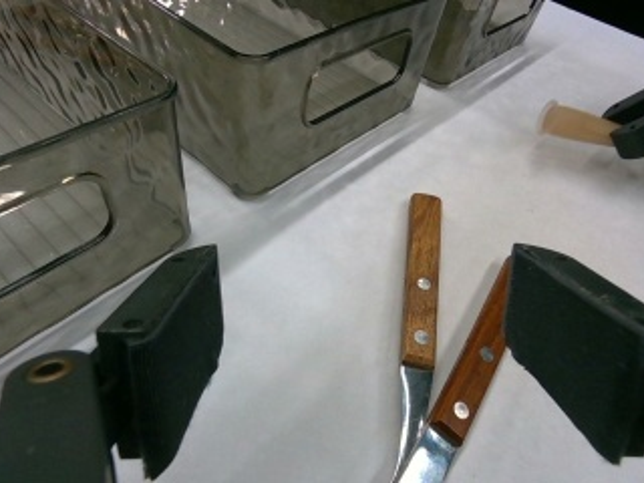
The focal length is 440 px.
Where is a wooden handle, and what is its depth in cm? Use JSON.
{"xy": [425, 206], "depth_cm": 22.3}
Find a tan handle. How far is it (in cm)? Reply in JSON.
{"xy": [568, 123], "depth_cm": 26.4}
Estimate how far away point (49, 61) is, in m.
0.21
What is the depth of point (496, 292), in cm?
19.3
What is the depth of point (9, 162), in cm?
11.3
